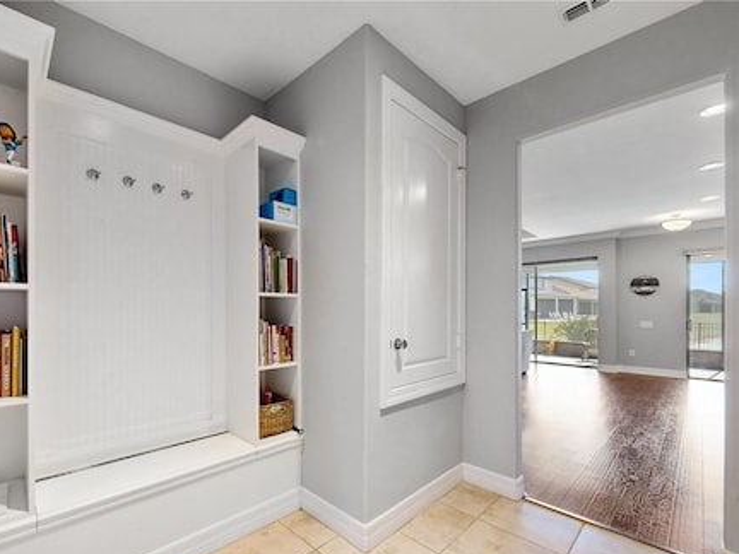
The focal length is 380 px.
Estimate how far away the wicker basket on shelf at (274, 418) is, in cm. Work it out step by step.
Opposite edges: (276, 401), (276, 435)
Actual size ≈ 19.3 cm
Apparent size = 435 − 401 = 34 px
Depth = focal length × actual size / apparent size = 380 × 19.3 / 34 = 215.7 cm
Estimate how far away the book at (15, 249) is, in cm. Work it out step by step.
Opposite edges: (14, 223), (18, 282)
Actual size ≈ 22.4 cm
Apparent size = √((18 − 14)² + (282 − 223)²) = 59 px
Depth = focal length × actual size / apparent size = 380 × 22.4 / 59 = 144.3 cm
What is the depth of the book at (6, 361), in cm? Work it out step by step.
Opposite edges: (6, 332), (5, 397)
Actual size ≈ 24.0 cm
Apparent size = √((6 − 5)² + (397 − 332)²) = 65 px
Depth = focal length × actual size / apparent size = 380 × 24.0 / 65 = 140.3 cm
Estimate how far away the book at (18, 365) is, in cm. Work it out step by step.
Opposite edges: (18, 326), (17, 396)
Actual size ≈ 25.8 cm
Apparent size = √((18 − 17)² + (396 − 326)²) = 70 px
Depth = focal length × actual size / apparent size = 380 × 25.8 / 70 = 140.1 cm
